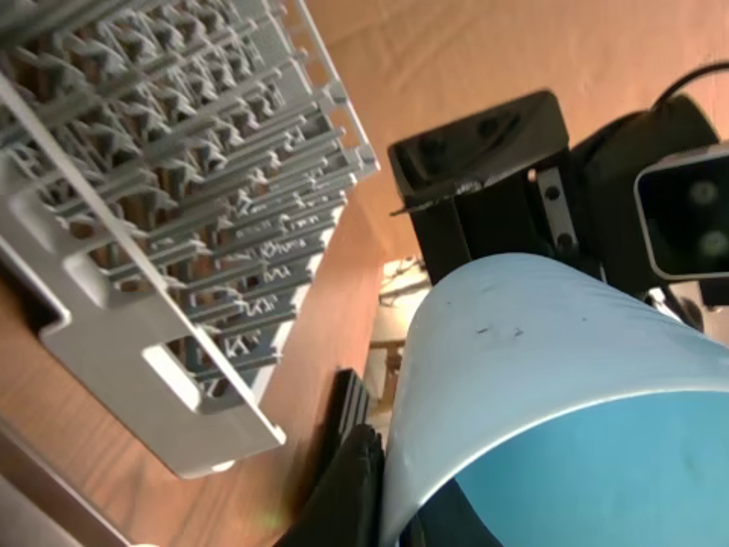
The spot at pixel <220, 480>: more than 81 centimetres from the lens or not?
No
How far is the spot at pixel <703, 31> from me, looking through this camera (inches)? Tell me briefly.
Along the camera's viewing axis, the spot at pixel <703, 31> is 26.2 inches out.
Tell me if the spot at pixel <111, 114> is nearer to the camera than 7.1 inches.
No
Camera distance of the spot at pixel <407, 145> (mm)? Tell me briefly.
Relative to the camera, the spot at pixel <407, 145> sits at a depth of 181 millimetres.
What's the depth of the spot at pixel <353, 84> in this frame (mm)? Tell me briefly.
The range from the camera to the spot at pixel <353, 84> is 768 millimetres.
